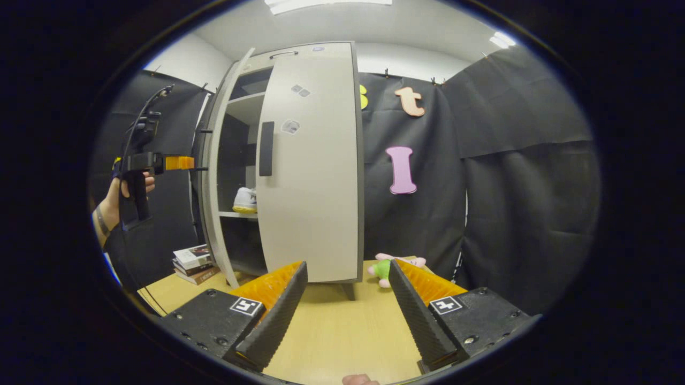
3D distance between pixel (328, 259) and pixel (381, 158) (cm) ... 72.7
nearer to lens (pixel (381, 158) / pixel (257, 283)) ... pixel (257, 283)
pixel (340, 316) depth (from camera) (cm) ... 38.4
camera-nearest of pixel (439, 188) and pixel (270, 217) ... pixel (270, 217)
measured depth of pixel (328, 259) (cm) ... 43.1
measured depth of pixel (356, 279) (cm) ... 44.3
